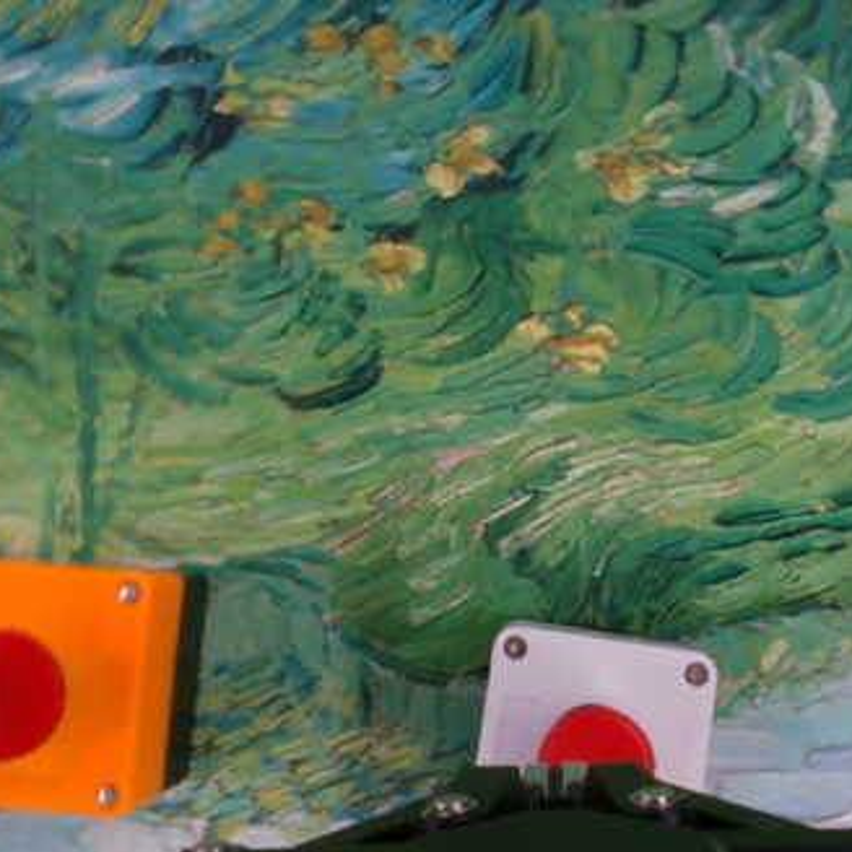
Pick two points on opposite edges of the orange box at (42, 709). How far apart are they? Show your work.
Actual size ≈ 7.7 cm
Opposite edges: (35, 808), (53, 565)
Apparent size = √((53 − 35)² + (808 − 565)²) = 244 px
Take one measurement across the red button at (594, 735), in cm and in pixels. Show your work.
Actual size ≈ 3.0 cm
Opposite edges: (545, 732), (649, 740)
Apparent size = √((649 − 545)² + (740 − 732)²) = 104 px
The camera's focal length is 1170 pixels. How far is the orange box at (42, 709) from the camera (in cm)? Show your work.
Depth = focal length × actual size ÷ apparent size = 1170 × 7.7 ÷ 244 = 36.9 cm
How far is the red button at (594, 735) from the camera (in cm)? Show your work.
Depth = focal length × actual size ÷ apparent size = 1170 × 3.0 ÷ 104 = 33.8 cm
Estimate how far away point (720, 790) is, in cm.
43.6
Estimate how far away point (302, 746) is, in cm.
43.6
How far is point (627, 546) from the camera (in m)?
0.44
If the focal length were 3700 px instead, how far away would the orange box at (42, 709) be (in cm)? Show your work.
Depth = focal length × actual size ÷ apparent size = 3700 × 7.7 ÷ 244 = 116.8 cm
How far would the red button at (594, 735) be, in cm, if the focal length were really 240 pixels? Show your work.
Depth = focal length × actual size ÷ apparent size = 240 × 3.0 ÷ 104 = 6.9 cm
